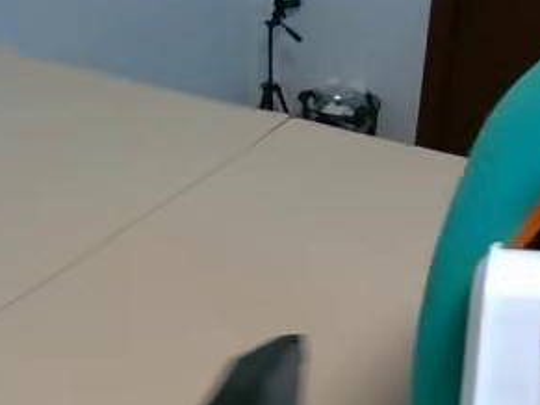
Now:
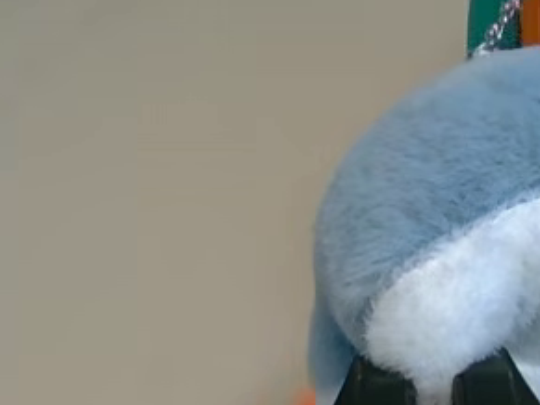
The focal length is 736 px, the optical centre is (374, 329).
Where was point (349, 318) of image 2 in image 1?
moved
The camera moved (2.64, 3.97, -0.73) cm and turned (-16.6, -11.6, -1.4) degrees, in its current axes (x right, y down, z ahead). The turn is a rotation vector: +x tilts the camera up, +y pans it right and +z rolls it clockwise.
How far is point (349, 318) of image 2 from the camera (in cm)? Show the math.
Match in image 1: it moved, so can't triangulate
Depth by eye: about 11.7 cm
